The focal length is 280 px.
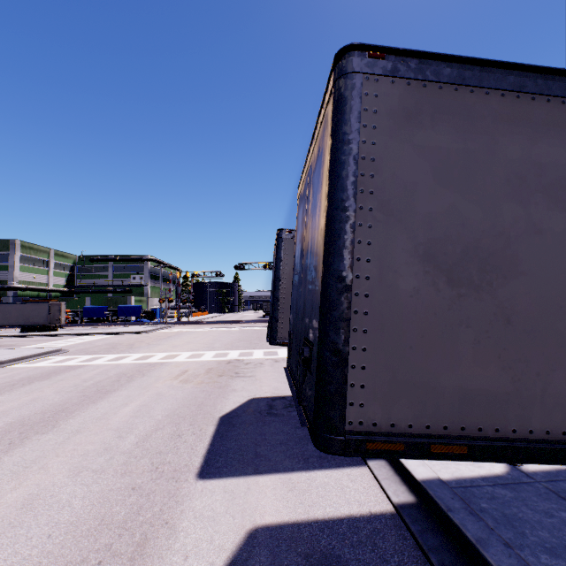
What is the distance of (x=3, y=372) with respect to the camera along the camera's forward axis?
12.7 metres

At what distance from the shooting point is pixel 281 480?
14.5 feet

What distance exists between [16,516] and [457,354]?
5.75 m

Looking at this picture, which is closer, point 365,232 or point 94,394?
point 365,232

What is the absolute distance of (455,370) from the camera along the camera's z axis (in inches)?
75.4

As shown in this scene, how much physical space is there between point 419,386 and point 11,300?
2603 inches

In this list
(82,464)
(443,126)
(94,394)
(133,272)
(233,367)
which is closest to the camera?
(443,126)

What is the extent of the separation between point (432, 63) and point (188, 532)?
5.38 meters

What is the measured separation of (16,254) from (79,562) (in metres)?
64.1

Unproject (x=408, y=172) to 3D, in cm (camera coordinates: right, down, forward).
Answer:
(89, -79, 201)

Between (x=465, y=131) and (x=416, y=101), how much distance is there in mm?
422

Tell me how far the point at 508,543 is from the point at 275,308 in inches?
201

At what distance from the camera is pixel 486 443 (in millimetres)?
1865

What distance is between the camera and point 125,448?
555 cm

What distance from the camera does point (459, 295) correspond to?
1.96m

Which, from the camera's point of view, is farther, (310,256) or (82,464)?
(82,464)

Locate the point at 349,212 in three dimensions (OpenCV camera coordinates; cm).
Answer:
(46, -49, 195)

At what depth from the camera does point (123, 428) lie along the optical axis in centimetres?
650

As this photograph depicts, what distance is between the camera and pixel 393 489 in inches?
160

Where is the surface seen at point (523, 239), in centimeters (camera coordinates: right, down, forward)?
(172, -31, 202)

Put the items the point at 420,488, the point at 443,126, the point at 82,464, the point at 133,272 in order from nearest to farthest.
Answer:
the point at 443,126
the point at 420,488
the point at 82,464
the point at 133,272

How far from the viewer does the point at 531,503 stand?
135 inches

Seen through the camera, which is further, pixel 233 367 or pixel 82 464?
pixel 233 367
